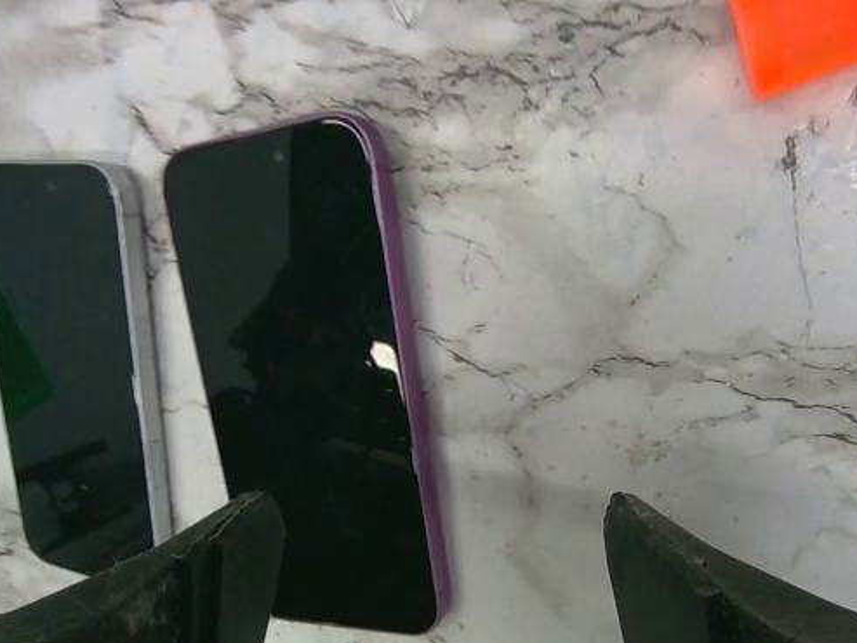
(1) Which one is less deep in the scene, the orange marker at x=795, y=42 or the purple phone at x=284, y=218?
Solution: the orange marker
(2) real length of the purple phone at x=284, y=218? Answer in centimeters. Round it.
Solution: 14 cm
